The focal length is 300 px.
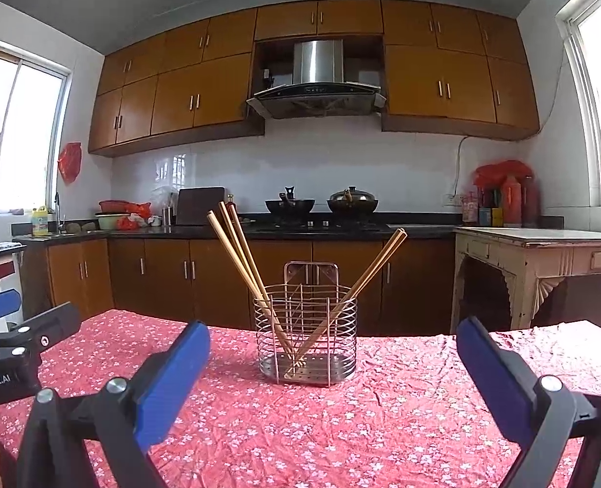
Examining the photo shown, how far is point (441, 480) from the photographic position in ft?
0.631

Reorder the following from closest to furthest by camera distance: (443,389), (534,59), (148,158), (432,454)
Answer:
(432,454) → (443,389) → (534,59) → (148,158)

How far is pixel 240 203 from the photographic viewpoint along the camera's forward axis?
2.268m

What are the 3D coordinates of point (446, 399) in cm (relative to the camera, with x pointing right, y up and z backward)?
(19.1, -21.2, -32.8)

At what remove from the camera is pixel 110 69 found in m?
2.013

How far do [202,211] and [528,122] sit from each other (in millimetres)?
2488

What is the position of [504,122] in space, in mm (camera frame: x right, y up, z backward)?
(1323, 808, -1513)

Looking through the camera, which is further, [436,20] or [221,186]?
[221,186]

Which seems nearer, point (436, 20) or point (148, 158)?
point (436, 20)

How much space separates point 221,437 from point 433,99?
76.94 inches

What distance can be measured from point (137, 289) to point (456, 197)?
2.385m

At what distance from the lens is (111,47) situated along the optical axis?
6.674 feet

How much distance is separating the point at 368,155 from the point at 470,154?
0.794m

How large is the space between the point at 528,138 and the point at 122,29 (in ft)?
11.962

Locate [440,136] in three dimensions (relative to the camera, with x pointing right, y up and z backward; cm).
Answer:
(102.2, 80.3, -194.8)

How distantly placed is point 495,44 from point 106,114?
124.87 inches

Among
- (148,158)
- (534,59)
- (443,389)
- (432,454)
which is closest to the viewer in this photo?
(432,454)

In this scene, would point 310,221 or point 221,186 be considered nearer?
point 310,221

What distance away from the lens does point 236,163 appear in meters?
2.253

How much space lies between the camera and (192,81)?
1866mm

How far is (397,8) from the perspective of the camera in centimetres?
154.9

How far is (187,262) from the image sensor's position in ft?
5.787

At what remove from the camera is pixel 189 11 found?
6.086 feet
